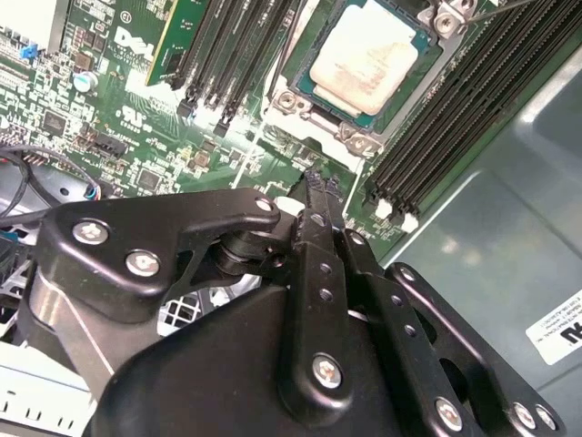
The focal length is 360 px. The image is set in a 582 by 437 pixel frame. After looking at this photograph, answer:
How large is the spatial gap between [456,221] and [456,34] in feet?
0.33

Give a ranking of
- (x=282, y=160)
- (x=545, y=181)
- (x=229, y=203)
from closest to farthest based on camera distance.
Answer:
(x=229, y=203) < (x=545, y=181) < (x=282, y=160)

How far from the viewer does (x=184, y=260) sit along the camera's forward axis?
95 millimetres

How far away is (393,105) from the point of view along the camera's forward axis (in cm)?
19.5

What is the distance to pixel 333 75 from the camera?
0.18 meters

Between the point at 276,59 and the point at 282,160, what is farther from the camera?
the point at 282,160

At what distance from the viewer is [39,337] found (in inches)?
2.89

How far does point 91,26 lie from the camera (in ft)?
0.57

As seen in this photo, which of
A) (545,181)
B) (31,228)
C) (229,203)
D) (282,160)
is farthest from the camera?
(31,228)

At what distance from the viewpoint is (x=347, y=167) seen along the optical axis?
0.22 m

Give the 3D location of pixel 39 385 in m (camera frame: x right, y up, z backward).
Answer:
(-0.142, -0.096, -0.202)

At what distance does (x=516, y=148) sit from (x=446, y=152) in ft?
0.11

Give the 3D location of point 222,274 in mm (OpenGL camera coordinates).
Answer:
(-20, -17, -107)

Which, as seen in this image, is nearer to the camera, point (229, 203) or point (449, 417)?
point (449, 417)

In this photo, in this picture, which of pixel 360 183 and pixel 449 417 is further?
pixel 360 183

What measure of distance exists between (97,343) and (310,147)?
16.7 cm

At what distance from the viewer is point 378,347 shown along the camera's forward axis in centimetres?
8.4

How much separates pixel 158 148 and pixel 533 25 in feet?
0.67

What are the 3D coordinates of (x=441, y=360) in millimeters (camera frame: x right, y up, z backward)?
(43, -41, -101)

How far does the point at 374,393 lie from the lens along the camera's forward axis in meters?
0.07

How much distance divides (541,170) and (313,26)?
13.0 centimetres

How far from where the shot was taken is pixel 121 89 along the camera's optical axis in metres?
0.19

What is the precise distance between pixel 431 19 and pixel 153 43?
0.14m
